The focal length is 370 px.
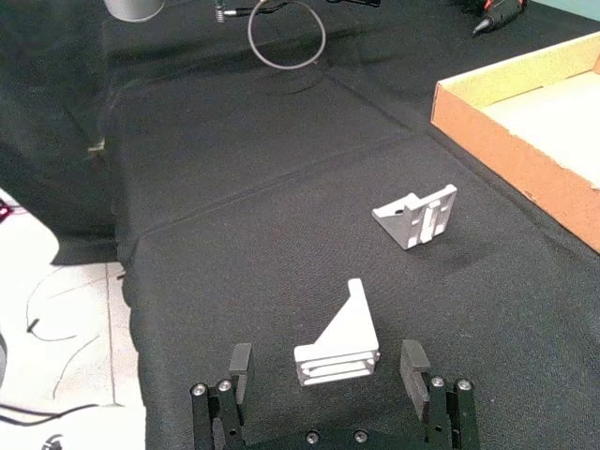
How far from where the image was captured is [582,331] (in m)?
0.20

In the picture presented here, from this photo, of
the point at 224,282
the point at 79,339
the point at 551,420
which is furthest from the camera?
the point at 79,339

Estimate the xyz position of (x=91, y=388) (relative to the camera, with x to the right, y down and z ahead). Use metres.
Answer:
(-0.537, 0.422, 0.945)

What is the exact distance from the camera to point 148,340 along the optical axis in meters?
0.23

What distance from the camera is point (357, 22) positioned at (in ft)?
1.74

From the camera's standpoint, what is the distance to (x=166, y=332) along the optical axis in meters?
0.23

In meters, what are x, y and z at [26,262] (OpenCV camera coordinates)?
(-0.941, 0.129, 1.263)

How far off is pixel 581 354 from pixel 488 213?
0.348 feet

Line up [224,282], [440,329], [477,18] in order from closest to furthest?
[440,329]
[224,282]
[477,18]

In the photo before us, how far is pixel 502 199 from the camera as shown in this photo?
10.74 inches

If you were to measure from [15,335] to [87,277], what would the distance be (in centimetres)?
24.2

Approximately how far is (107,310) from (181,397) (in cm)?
104.5

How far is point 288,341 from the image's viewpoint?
0.21 m

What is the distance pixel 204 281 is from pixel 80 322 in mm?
1047

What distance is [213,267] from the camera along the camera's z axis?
256 millimetres

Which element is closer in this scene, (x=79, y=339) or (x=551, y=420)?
(x=551, y=420)

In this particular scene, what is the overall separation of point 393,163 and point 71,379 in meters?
1.05

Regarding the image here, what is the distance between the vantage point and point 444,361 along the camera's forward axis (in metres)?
0.20

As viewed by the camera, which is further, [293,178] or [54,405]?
[54,405]

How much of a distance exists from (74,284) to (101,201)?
0.31 m

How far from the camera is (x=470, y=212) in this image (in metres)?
0.27

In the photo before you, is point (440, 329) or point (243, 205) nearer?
point (440, 329)

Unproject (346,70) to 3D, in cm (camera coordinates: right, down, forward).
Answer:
(5.6, -18.2, 43.2)
